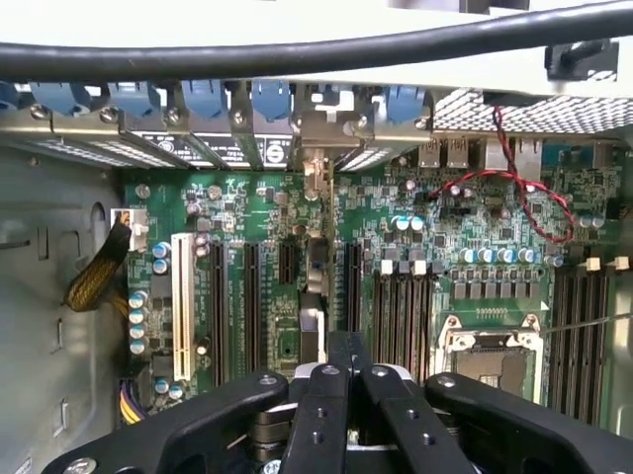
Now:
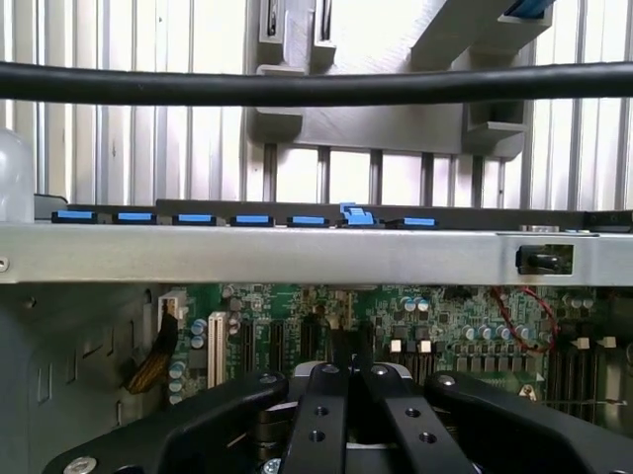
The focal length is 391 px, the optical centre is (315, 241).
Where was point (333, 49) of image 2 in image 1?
out of view
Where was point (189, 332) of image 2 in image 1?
[151, 256]
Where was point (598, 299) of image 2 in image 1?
[609, 220]
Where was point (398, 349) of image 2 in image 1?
[389, 270]
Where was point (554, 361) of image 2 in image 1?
[560, 287]
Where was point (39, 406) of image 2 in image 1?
out of view
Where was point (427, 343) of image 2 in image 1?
[422, 263]
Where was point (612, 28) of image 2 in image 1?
out of view
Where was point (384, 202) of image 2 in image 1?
hidden
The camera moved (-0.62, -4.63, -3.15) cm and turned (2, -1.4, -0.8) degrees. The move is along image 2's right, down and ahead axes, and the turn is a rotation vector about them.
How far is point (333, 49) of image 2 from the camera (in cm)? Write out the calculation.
Same point in image 1: out of view, so can't triangulate
Estimated depth ≈ 26.0 cm
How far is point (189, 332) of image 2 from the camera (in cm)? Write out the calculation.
Same point in image 1: (151, 256)
Lens distortion: small
With the camera's turn undone = (151, 256) rotated by (-2, 1.4, 0.8) degrees = (162, 267)
Shift in y = 267 - 332 = -65 px
Pixels from centre = 267 - 241 = 26 px
Depth = (focal length · move down - pixels from centre · move ahead) / shift = (391 · (-4.63) - 26 · (-3.15)) / (-65) = (-1810.33 - (-81.9)) / (-65) = -1728.43 / (-65) = 26.6 cm
